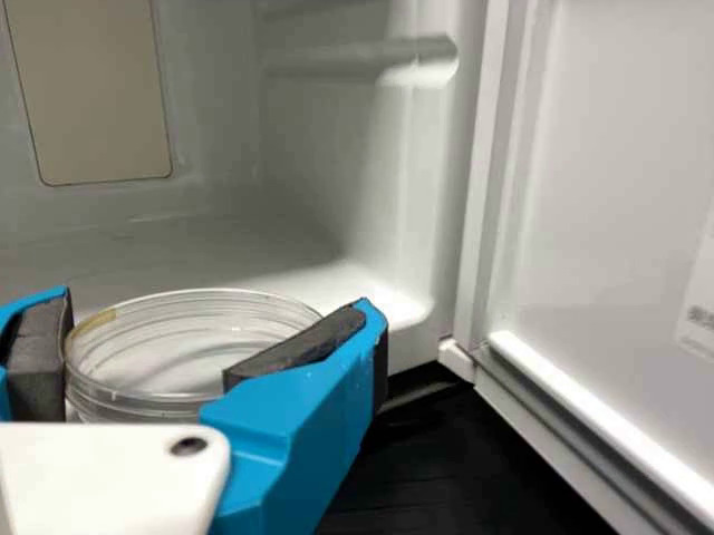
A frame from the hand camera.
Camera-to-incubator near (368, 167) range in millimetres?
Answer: 373 millimetres
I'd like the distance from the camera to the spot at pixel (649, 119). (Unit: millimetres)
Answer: 189 millimetres
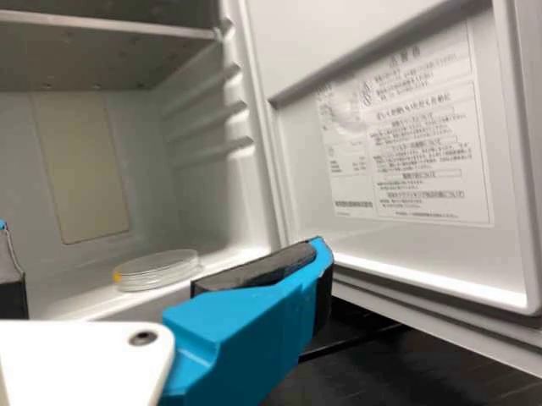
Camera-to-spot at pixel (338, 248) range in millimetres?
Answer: 398 millimetres
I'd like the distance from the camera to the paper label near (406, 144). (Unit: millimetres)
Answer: 287 millimetres
